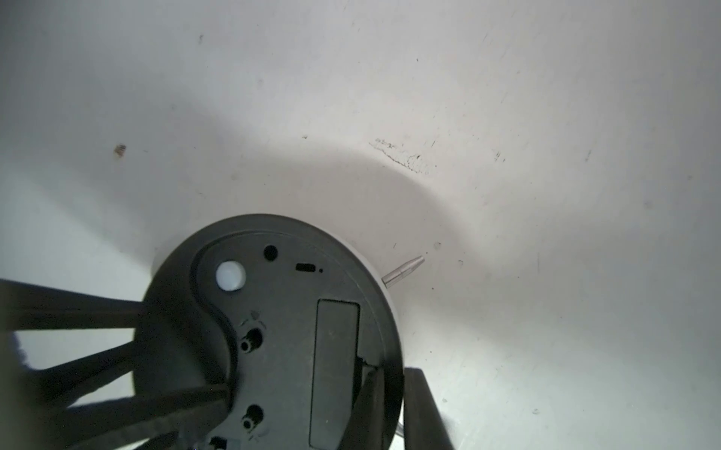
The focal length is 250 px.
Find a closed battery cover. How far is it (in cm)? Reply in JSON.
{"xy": [335, 370], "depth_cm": 9.8}
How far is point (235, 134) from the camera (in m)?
0.17
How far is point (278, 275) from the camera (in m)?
0.10
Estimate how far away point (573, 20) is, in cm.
14.1
